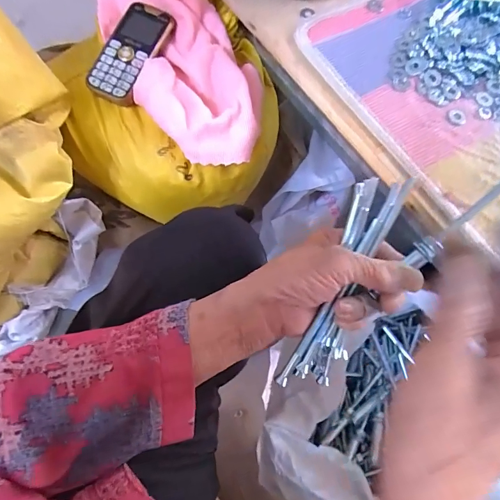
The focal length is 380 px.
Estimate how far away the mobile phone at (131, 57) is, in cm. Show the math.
Edges: (156, 8), (103, 97)
Actual size across the line of sight ≈ 12.4 cm
Size in pixels = √((156 - 103)² + (97 - 8)²) = 104 px
Depth = focal length · actual size / size in pixels = 380 · 12.4 / 104 = 45.3 cm
